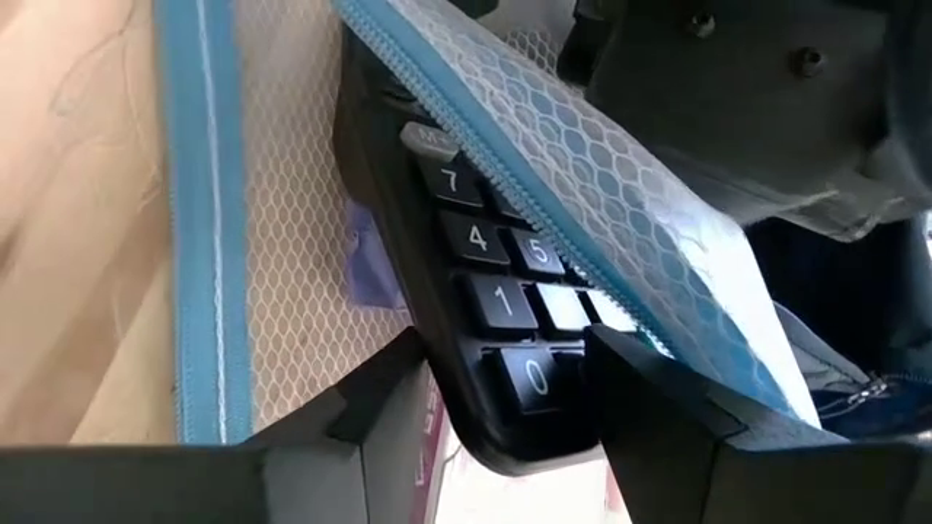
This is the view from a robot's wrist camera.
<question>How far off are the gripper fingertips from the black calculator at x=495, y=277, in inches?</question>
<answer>0.7 in</answer>
